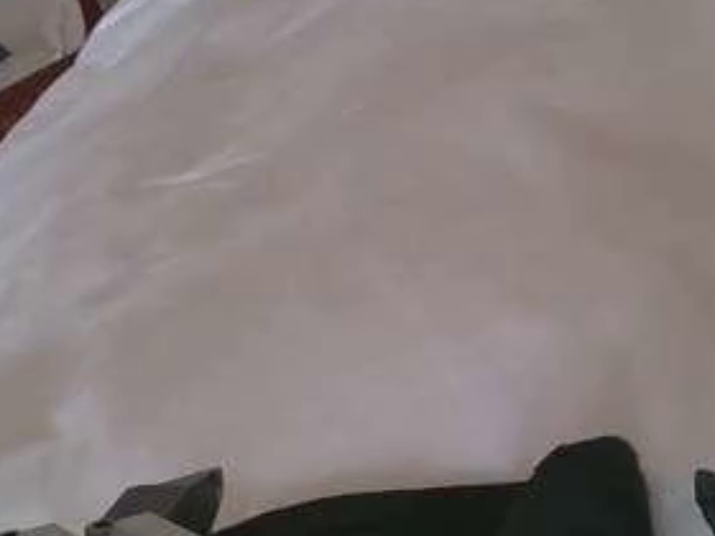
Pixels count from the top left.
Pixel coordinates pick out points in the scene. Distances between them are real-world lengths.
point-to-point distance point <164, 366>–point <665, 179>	0.202m
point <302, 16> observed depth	0.722m
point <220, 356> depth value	0.381m
